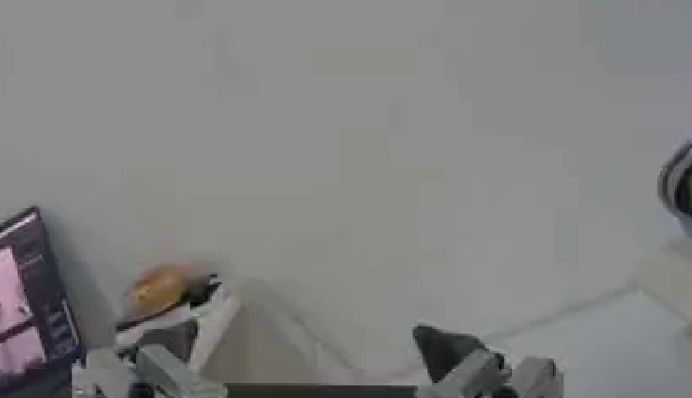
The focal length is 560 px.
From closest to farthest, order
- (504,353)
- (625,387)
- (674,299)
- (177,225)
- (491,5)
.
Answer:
(674,299) < (625,387) < (491,5) < (504,353) < (177,225)

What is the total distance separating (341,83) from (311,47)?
0.191 feet

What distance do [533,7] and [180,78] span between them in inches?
17.43

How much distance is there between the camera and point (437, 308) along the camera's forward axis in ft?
2.50

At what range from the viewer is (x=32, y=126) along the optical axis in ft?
2.53

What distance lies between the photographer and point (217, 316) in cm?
69.0

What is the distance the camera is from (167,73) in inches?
28.63

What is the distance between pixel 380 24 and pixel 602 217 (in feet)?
1.16

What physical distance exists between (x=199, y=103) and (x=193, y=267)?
240 millimetres

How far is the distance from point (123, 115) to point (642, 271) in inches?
25.57

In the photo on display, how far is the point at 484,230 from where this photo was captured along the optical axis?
726mm

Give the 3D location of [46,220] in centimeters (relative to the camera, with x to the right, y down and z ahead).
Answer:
(-46.2, 3.4, 80.4)

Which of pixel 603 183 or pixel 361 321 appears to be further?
pixel 361 321

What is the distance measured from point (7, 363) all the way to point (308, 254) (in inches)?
19.43

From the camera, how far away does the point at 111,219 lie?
31.16 inches

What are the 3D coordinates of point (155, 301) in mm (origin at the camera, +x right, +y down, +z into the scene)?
(-255, 137, 717)

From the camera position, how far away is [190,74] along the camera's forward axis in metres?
0.72

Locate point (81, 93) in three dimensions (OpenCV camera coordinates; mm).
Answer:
(-377, -151, 749)

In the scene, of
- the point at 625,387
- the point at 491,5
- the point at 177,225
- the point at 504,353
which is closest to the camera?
the point at 625,387

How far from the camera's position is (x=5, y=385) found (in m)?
0.79

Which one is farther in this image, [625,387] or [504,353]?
[504,353]

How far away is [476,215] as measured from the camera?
723mm
